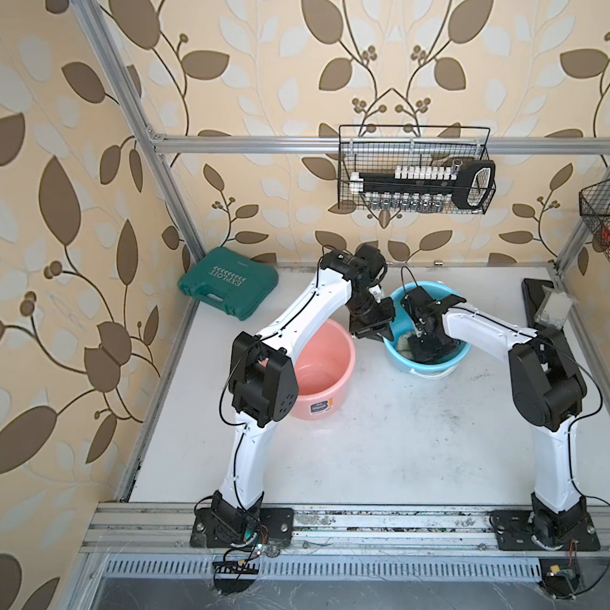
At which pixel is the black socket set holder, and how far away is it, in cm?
(404, 187), 85.7 cm
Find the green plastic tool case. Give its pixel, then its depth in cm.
(237, 281), 111.6 cm
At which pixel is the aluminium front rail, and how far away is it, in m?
(112, 531), 0.761 m
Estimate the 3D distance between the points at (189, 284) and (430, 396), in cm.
75.8
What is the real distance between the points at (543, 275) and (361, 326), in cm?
73.5
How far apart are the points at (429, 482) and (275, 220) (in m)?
0.821
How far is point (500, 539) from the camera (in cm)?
73.6
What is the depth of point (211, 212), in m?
1.111
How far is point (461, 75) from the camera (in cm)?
83.0
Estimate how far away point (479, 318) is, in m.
0.664
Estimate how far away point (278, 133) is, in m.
0.928
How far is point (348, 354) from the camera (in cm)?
81.5
